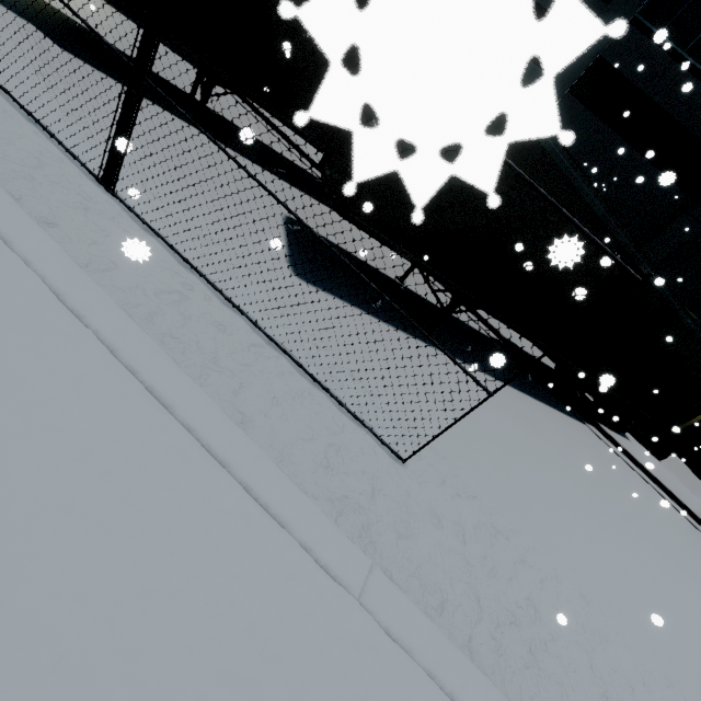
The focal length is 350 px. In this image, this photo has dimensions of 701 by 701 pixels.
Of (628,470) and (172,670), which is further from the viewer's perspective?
(628,470)

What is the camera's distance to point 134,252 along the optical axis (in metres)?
2.05

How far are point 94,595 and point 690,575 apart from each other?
40.2 ft

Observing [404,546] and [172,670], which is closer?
[172,670]

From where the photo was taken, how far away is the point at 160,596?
1952mm

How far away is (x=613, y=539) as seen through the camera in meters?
7.05

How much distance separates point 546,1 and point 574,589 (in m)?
20.5

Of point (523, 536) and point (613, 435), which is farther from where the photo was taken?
point (613, 435)

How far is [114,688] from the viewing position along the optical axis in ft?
5.34

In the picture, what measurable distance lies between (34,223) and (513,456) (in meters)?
7.69

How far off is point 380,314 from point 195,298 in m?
4.28

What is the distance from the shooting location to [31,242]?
2.97 metres

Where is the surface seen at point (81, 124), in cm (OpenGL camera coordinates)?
(-391, 329, -510)

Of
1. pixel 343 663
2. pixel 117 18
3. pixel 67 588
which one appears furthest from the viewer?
pixel 117 18

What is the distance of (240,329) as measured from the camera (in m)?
4.18

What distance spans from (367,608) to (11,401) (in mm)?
2771

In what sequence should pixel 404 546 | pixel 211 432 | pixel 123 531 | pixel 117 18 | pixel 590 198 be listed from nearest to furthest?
pixel 123 531, pixel 211 432, pixel 404 546, pixel 590 198, pixel 117 18

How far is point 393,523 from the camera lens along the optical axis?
3.58 metres

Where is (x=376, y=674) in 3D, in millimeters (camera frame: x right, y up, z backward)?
(173, -2181, -2361)

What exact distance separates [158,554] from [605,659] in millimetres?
5277

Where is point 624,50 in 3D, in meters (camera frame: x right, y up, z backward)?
(10.89, 11.89, -13.91)

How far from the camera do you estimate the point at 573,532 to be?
614cm

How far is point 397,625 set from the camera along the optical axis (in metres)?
2.65
